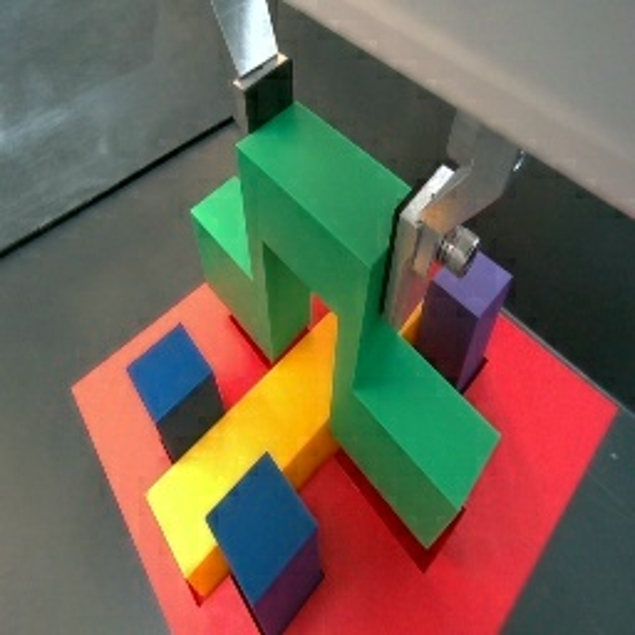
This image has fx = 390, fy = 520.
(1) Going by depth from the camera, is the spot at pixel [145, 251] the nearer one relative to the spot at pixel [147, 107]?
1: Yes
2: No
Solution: 1
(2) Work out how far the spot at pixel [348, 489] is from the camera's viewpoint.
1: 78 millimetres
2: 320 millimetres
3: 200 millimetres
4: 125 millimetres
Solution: 3
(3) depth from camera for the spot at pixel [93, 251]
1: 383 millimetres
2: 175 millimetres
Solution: 1
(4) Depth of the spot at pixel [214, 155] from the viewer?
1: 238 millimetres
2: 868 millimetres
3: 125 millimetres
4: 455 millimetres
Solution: 4
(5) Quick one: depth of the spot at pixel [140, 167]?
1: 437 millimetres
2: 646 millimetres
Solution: 1
